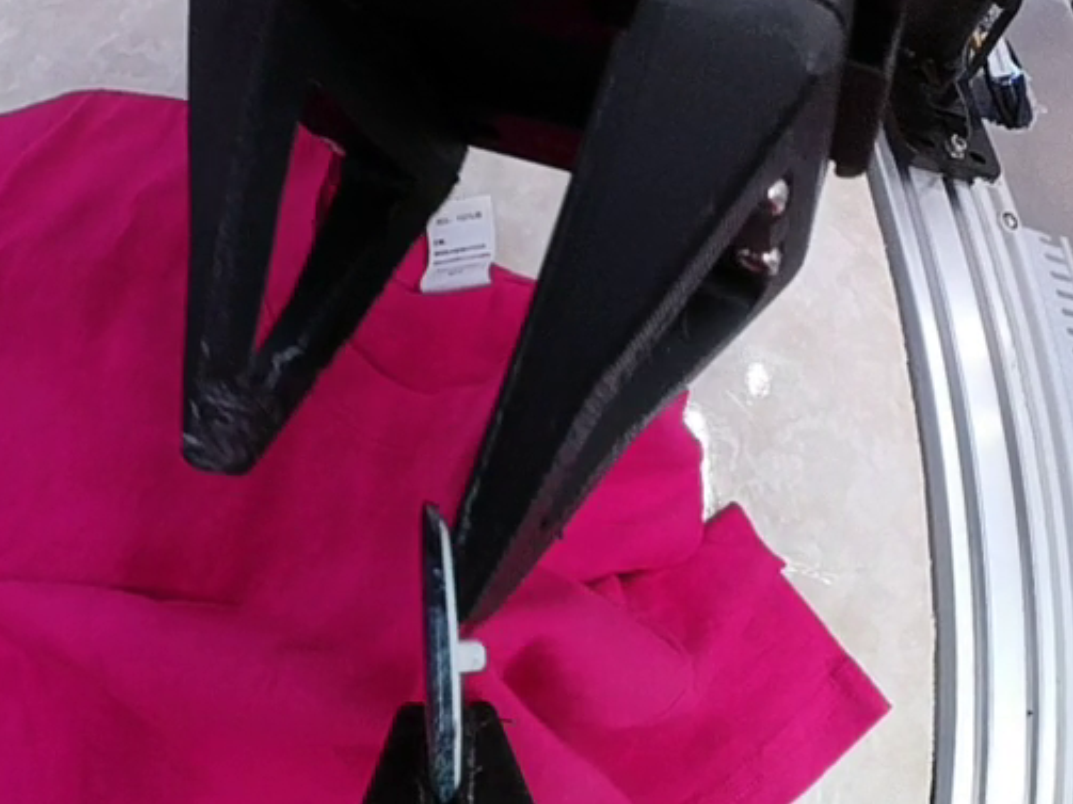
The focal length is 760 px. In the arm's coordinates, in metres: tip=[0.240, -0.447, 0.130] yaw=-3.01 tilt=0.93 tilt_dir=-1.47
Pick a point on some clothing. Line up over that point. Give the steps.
Clothing: at (43, 642)
Going straight down, the gripper lands at: (424, 721)
Offset right in the picture ≈ -0.117 m
Offset up in the picture ≈ 0.016 m
Picture right, in the arm's axes = (cos(yaw), sin(yaw)) = (cos(-3.01), sin(-3.01)) = (-0.991, -0.131)
Picture up, in the arm's axes = (-sin(yaw), cos(yaw)) = (0.131, -0.991)
Move = offset right * picture right + offset up * picture up = -0.117 * (-0.991, -0.131) + 0.016 * (0.131, -0.991) = (0.118, -0.001) m
Target = tip + move = (0.240, -0.447) + (0.118, -0.001) = (0.358, -0.448) m
Distance to move = sqrt(0.118^2 + (-0.001)^2) = 0.118 m
Already lined up (within 0.02 m)? 0.118 >= 0.02, so no
